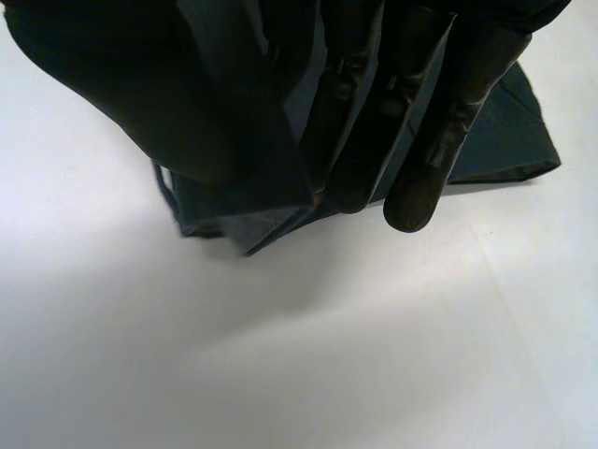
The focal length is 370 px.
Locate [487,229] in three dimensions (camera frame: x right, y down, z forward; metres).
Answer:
(0.146, 0.006, 0.280)

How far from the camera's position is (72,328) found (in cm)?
17.0

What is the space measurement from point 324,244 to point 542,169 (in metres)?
0.219

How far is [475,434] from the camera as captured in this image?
216mm

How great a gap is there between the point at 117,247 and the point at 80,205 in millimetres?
30

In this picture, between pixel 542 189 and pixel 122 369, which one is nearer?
pixel 122 369

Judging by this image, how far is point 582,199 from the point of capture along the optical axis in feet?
1.107

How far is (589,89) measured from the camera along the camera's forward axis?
0.422 metres

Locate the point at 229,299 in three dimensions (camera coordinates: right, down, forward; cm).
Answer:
(-3.5, 4.2, 19.7)

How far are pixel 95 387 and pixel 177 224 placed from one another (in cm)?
8.6

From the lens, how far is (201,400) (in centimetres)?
17.6

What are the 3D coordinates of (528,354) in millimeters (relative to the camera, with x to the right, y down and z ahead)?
(160, 91, 251)

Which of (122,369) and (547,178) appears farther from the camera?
(547,178)

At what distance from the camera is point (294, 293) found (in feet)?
0.689

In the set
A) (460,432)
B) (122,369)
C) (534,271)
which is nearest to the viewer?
(122,369)

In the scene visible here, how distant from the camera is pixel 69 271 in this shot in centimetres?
17.7

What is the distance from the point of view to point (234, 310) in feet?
0.642

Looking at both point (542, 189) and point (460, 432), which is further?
point (542, 189)

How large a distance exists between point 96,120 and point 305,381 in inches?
7.36

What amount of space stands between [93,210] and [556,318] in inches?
12.61

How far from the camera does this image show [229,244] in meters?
0.207

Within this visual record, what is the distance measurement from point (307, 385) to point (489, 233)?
18.2cm

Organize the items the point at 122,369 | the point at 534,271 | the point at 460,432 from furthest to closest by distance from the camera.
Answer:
the point at 534,271 > the point at 460,432 > the point at 122,369
